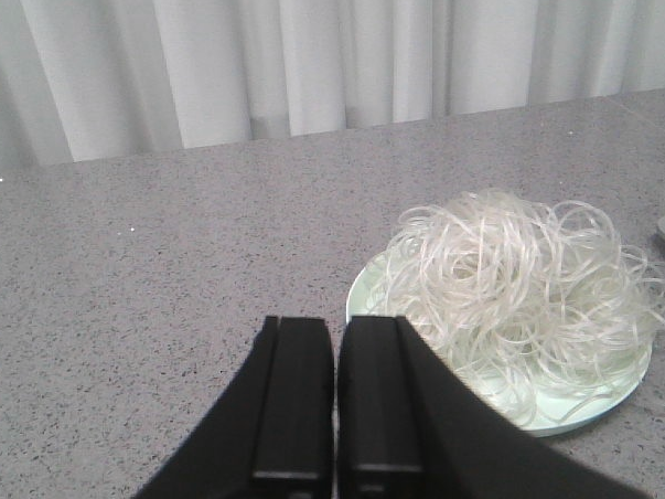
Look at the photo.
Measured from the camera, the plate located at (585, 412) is eleven inches away.
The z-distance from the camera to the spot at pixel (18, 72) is twenty-five inches.
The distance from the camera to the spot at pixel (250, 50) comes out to twenty-five inches.
